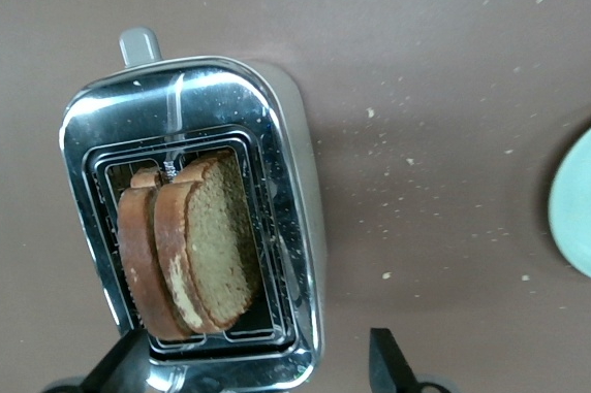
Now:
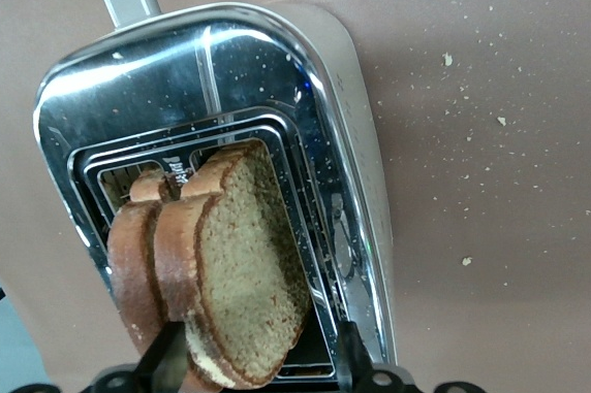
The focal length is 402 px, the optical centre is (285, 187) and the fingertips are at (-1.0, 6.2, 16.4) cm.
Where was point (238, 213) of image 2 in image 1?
[211, 198]
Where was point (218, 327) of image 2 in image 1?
[194, 272]
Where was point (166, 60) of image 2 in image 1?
[172, 89]
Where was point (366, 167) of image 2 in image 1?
[304, 178]
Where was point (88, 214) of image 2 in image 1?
[92, 199]
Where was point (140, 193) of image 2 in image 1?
[139, 182]
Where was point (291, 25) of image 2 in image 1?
[257, 74]
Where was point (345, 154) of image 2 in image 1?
[289, 160]
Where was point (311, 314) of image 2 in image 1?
[258, 293]
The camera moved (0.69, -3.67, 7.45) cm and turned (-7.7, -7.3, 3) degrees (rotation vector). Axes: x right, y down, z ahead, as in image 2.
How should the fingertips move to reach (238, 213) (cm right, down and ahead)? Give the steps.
Same point in image 1: (211, 198)
Lens distortion: small
Without the rotation = (211, 198) rotated by (7.7, 7.3, -3) degrees = (262, 146)
Shift in y = 146 − 213 = -67 px
Pixels from centre = 146 − 187 = -41 px
Depth = (focal length × move down − pixels from centre × move ahead) ÷ shift = (402 × (-3.67) − (-41) × 7.45) ÷ (-67) = (-1475.34 − (-305.45)) ÷ (-67) = -1169.89 ÷ (-67) = 17.5 cm
Right of the camera = (x − centre x) × depth ÷ focal length = (238 − 285) × 17.5 ÷ 402 = -2.0 cm
Down from the camera = (y − centre y) × depth ÷ focal length = (213 − 187) × 17.5 ÷ 402 = 1.1 cm
Offset = (right, down, depth) − fingertips = (-2.0, 1.1, 17.5) − (-1.0, 6.2, 16.4) = (-1.0, -5.1, 1.1) cm
Between the fingers? no
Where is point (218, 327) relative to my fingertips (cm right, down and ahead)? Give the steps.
Same point in image 1: (194, 272)
Lens distortion: small
Without the rotation = (194, 272) rotated by (7.7, 7.3, -3) degrees = (251, 219)
Shift in y = 219 − 327 = -108 px
Pixels from centre = 219 − 187 = 32 px
Depth = (focal length × move down − pixels from centre × move ahead) ÷ shift = (402 × (-3.67) − 32 × 7.45) ÷ (-108) = (-1475.34 − 238.4) ÷ (-108) = -1713.74 ÷ (-108) = 15.9 cm
Right of the camera = (x − centre x) × depth ÷ focal length = (218 − 285) × 15.9 ÷ 402 = -2.6 cm
Down from the camera = (y − centre y) × depth ÷ focal length = (327 − 187) × 15.9 ÷ 402 = 5.5 cm
Offset = (right, down, depth) − fingertips = (-2.6, 5.5, 15.9) − (-1.0, 6.2, 16.4) = (-1.6, -0.7, -0.5) cm
Between the fingers? yes
